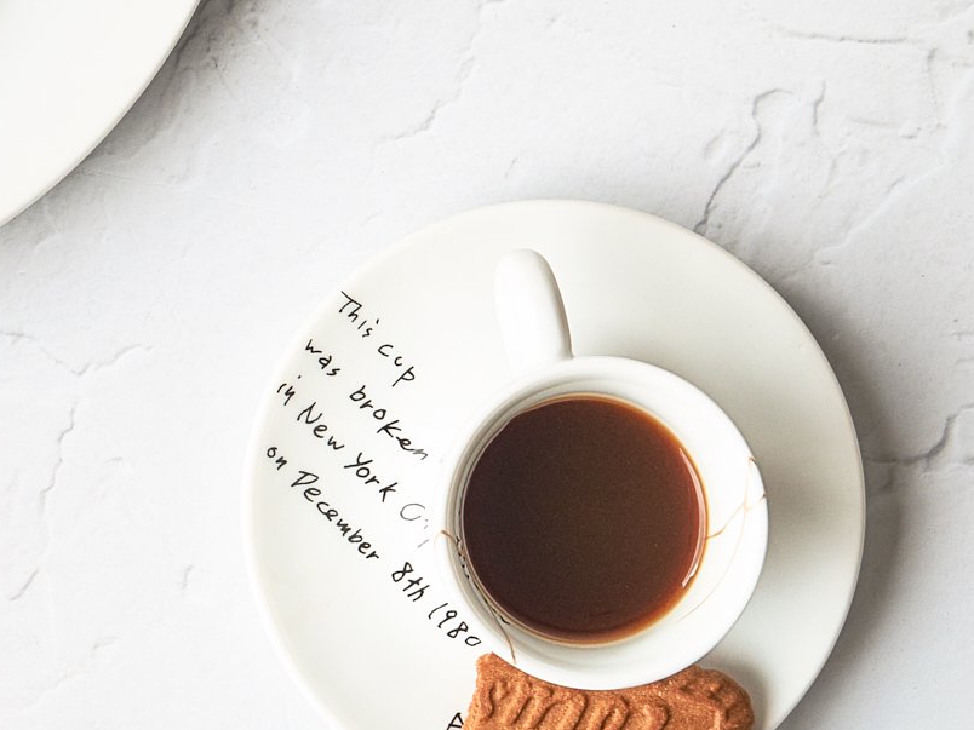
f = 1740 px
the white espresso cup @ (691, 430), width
6.2 centimeters
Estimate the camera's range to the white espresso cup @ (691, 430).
33.9 centimeters
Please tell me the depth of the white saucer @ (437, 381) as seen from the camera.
36.5 centimeters
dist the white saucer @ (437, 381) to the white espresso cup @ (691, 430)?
5.6 centimeters
